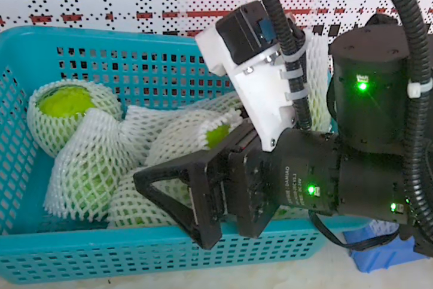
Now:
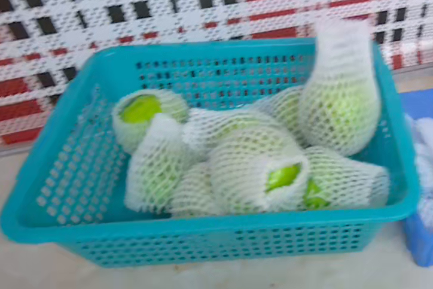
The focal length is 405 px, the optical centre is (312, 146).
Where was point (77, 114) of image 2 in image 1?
out of view
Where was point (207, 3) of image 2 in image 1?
out of view
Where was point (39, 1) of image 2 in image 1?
out of view
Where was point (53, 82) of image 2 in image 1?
out of view
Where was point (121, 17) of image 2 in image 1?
out of view
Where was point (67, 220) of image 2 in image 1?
out of view
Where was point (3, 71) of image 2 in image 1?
out of view
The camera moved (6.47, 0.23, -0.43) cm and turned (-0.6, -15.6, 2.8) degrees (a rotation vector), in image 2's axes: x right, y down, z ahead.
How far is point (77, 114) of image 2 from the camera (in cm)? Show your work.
In image 1: out of view, so can't triangulate
Depth by eye ≈ 43.1 cm
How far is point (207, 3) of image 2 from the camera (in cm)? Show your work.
In image 1: out of view, so can't triangulate
Depth by eye ≈ 52.5 cm
